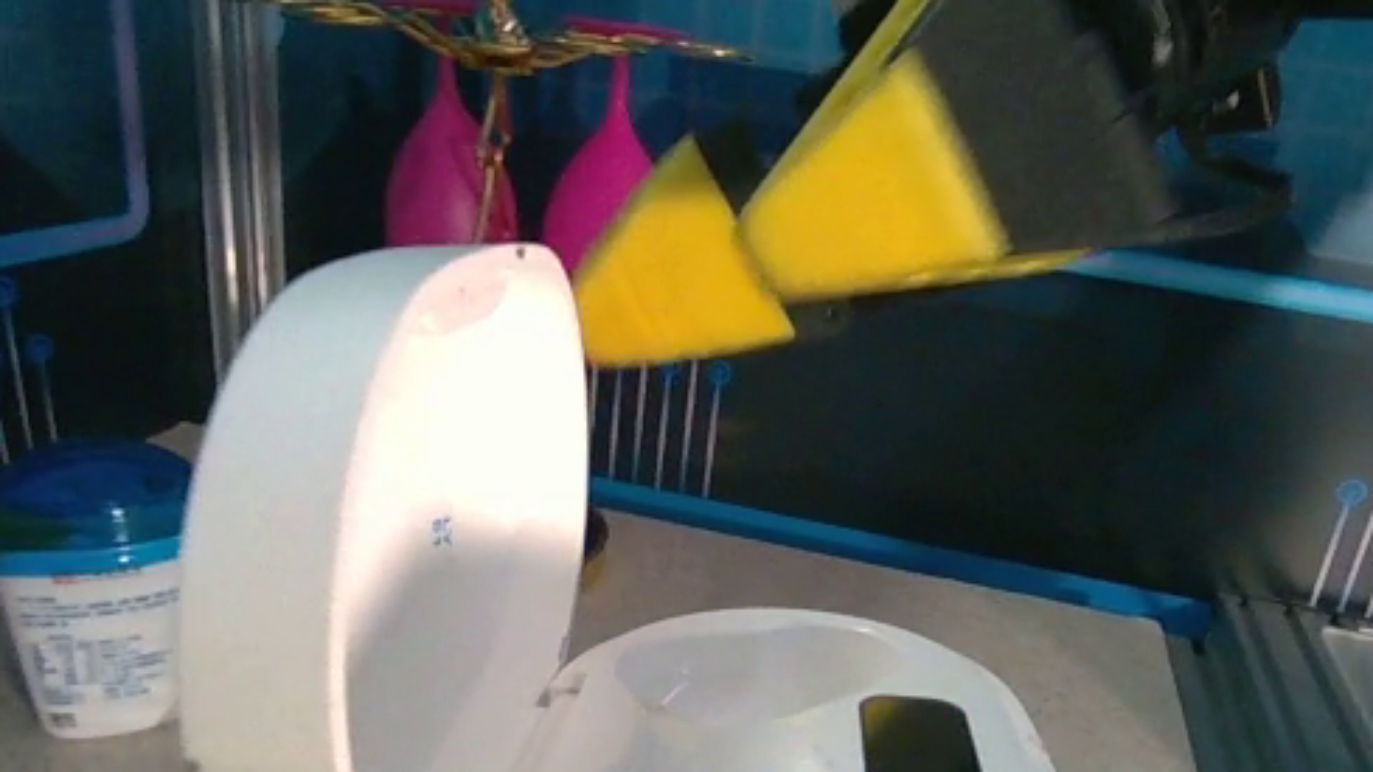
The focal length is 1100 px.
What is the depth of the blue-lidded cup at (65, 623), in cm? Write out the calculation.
Physical size ≈ 12.5 cm
Opposite edges: (59, 733), (77, 442)
Apparent size = √((77 - 59)² + (733 - 442)²) = 292 px
Distance = focal length · physical size / apparent size = 1100 · 12.5 / 292 = 47.1 cm
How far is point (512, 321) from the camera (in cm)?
8.7
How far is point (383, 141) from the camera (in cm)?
76.2
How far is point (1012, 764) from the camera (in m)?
0.08
